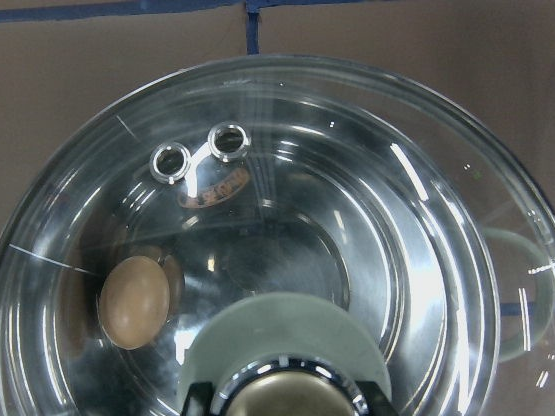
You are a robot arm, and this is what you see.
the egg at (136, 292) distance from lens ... 10.9 in
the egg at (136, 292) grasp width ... 1.6 in
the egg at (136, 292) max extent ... 2.3 in
